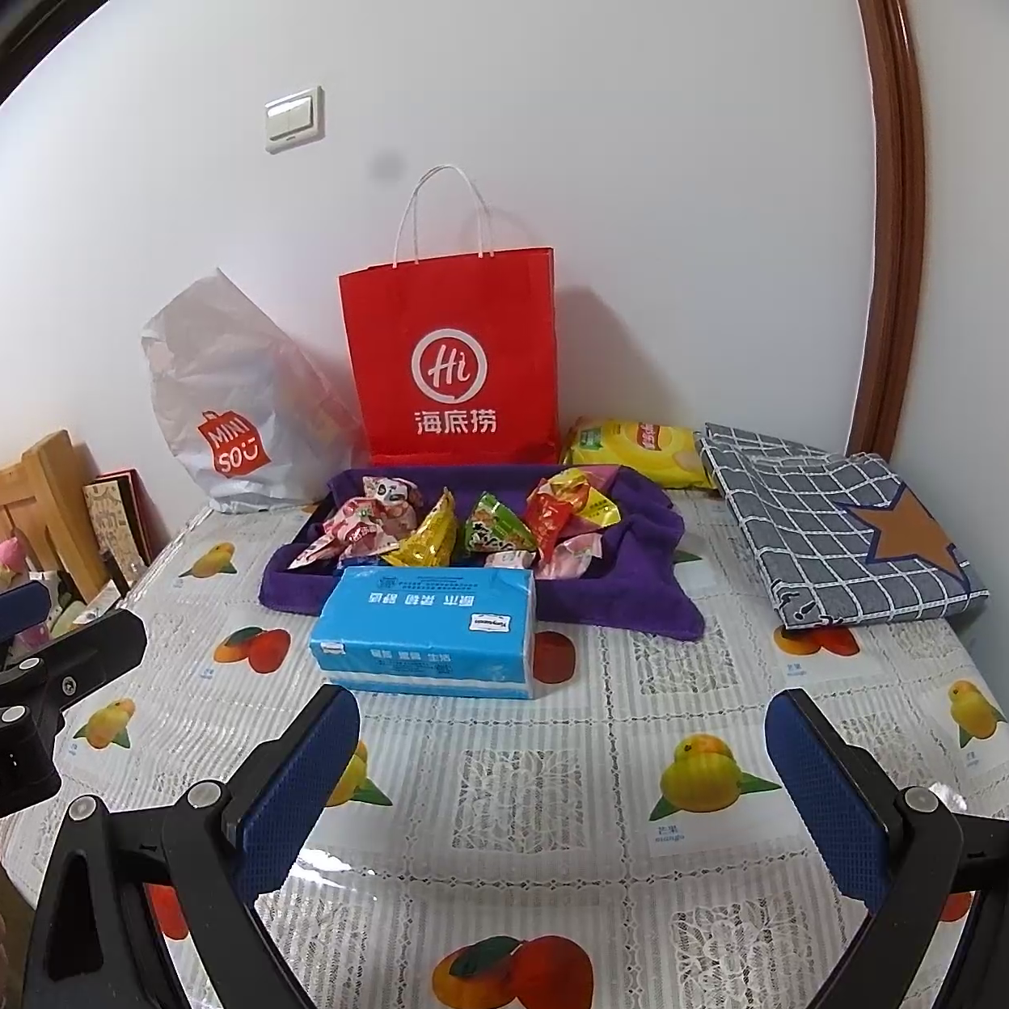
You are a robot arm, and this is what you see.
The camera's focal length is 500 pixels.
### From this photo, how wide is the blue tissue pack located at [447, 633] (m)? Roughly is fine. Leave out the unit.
0.09

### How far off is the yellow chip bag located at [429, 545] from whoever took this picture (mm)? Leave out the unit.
425

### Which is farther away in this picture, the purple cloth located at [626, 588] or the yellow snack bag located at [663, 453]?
yellow snack bag

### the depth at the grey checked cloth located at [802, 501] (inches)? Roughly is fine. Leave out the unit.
21

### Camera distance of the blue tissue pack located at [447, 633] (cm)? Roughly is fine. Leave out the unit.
31

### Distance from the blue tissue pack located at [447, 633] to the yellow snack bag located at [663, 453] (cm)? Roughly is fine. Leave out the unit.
37

